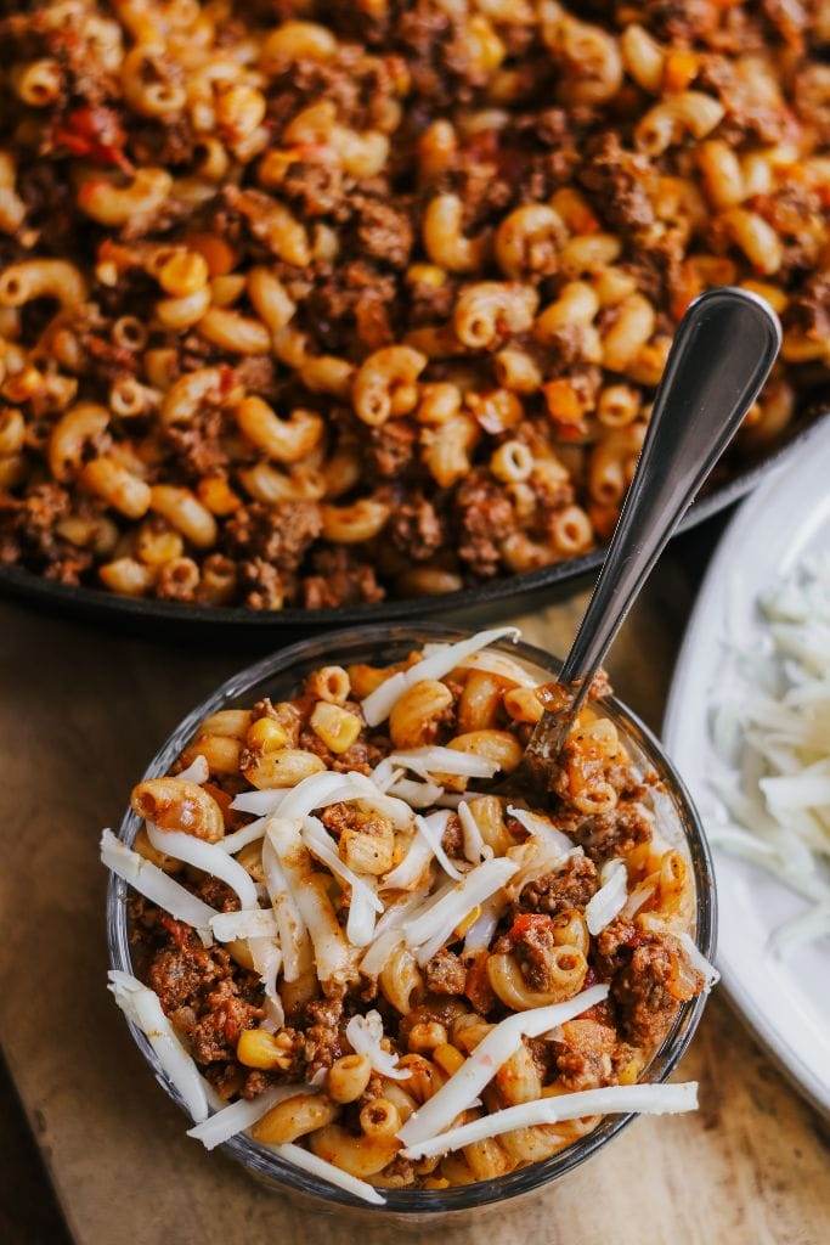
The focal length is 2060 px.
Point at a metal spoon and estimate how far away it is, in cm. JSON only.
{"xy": [667, 477], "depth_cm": 37.4}
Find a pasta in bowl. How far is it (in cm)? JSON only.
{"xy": [411, 922], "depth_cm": 40.8}
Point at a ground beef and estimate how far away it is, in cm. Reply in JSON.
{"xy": [643, 980], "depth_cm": 40.4}
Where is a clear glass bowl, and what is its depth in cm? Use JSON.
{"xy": [670, 824], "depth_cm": 43.4}
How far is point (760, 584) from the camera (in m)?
0.51
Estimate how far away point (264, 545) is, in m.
0.49
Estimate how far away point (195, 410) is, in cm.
49.1
